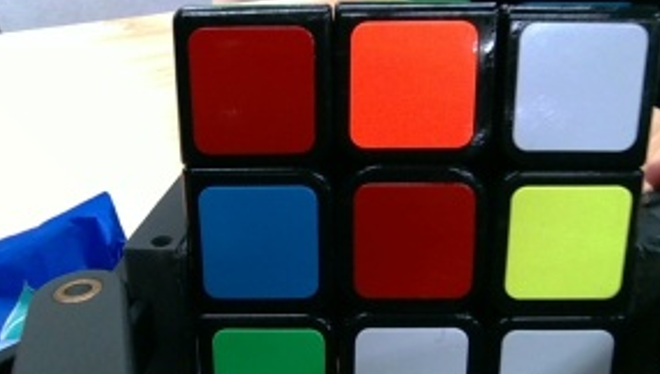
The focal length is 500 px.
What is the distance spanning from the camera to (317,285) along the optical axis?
0.069 meters

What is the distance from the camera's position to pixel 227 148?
0.066 m

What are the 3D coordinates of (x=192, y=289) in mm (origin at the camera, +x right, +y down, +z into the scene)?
(-19, 14, 71)

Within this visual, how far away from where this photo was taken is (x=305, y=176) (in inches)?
2.55

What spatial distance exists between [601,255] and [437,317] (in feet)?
0.076

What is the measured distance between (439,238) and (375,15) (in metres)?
0.030

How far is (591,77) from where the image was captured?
0.060 m

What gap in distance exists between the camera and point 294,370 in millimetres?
71

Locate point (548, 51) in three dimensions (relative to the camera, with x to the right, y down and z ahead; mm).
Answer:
(26, -16, 60)

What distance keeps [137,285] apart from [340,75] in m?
0.041

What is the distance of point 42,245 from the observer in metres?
0.187

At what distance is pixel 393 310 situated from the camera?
6.9 centimetres

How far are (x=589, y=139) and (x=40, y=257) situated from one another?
18.9cm

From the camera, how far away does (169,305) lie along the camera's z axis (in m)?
0.071

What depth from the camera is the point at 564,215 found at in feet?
0.212

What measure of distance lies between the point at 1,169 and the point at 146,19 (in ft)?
0.800

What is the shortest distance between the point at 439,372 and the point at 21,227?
23.6 centimetres

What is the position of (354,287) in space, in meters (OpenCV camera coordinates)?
(0.003, 0.014, 0.069)
